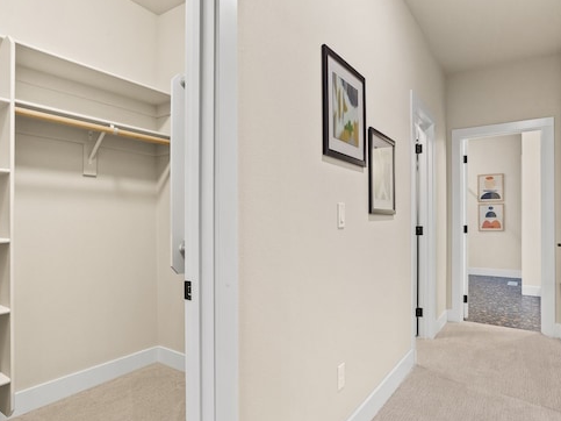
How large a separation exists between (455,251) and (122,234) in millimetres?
3493

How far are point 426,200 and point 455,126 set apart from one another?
45.2 inches

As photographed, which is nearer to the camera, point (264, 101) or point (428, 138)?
point (264, 101)

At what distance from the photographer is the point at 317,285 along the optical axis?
172 cm

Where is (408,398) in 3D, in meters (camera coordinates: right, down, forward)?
(0.80, 1.18, 2.51)

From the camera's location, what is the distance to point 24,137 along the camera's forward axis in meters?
2.29

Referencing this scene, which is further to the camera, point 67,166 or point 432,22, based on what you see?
point 432,22

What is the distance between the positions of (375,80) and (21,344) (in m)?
2.62

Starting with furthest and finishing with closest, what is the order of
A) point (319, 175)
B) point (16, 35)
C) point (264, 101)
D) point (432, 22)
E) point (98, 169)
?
1. point (432, 22)
2. point (98, 169)
3. point (16, 35)
4. point (319, 175)
5. point (264, 101)

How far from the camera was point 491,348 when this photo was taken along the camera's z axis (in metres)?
3.55

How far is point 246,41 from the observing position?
134cm

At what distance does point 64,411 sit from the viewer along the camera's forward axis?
7.37 ft

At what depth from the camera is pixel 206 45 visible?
1.22 m

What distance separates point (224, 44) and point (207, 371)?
997 mm

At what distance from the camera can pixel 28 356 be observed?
2.28 meters

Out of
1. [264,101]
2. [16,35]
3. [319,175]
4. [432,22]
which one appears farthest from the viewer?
[432,22]

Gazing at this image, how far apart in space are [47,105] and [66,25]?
21.3 inches

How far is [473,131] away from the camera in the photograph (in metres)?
4.43

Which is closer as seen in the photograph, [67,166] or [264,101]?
[264,101]

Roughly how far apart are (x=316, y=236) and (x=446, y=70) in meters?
3.60

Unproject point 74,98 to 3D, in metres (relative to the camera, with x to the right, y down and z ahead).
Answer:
(-1.35, -0.74, 2.56)

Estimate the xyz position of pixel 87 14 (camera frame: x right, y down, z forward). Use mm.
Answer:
(-1286, -1303, 2610)

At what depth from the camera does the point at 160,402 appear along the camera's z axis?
2.37m
